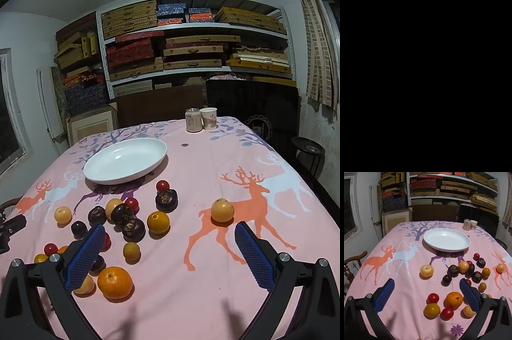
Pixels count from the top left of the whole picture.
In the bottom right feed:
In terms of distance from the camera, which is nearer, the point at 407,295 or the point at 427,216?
the point at 407,295

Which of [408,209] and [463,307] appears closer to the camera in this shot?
[463,307]

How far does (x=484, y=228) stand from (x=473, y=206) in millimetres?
506

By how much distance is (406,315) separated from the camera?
0.15 meters

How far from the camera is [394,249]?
0.38 m

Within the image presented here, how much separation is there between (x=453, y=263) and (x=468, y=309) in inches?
7.73

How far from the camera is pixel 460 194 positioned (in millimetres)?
1050

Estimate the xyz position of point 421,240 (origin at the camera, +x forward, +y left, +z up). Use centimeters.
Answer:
(44.5, 3.4, 8.8)

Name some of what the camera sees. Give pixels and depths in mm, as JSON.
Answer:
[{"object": "paper cup", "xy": [473, 225], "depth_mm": 575}, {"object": "large orange", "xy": [454, 299], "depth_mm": 163}, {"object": "white oval plate", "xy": [461, 235], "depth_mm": 455}, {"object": "drink can", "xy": [467, 224], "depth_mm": 570}]

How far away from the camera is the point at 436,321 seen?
144mm

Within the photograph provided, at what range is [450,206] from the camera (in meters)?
1.22

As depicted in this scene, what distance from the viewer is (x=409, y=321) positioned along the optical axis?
0.14 m

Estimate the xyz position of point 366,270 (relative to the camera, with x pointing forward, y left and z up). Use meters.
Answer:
(0.251, 0.253, -0.057)

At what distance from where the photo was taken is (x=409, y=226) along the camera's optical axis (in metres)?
0.64

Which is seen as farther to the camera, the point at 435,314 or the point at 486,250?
the point at 486,250

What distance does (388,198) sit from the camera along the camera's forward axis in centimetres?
118.5

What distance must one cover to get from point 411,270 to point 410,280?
47 mm

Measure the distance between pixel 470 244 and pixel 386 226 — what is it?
1.56 meters
